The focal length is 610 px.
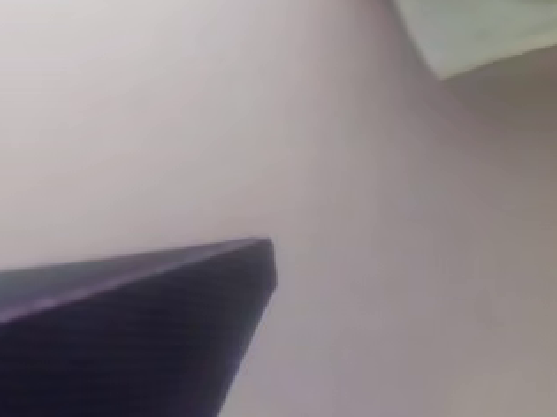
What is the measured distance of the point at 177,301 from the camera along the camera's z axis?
0.086 metres

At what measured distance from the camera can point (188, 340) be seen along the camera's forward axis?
8.9 centimetres

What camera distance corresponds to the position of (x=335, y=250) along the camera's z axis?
0.296 m

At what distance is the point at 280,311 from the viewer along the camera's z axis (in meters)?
0.295

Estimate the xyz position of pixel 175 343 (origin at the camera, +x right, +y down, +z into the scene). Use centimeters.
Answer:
(-1.5, 1.9, 8.5)

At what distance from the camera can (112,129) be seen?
0.317 metres

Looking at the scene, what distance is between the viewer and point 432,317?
28.7cm

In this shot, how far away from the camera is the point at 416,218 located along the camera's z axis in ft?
0.966

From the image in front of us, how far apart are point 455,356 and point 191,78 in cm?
19.4

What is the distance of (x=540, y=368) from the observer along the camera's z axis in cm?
27.8

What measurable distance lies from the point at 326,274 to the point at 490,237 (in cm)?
8.3

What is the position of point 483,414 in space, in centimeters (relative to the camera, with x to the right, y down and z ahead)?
(9.4, 10.5, 27.8)

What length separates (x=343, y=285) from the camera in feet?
0.964

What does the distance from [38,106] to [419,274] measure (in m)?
0.225

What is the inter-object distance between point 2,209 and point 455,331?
0.248 metres

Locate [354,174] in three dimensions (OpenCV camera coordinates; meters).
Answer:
(0.038, -0.017, 0.300)

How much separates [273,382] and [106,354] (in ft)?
0.753

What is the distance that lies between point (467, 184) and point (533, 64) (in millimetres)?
77
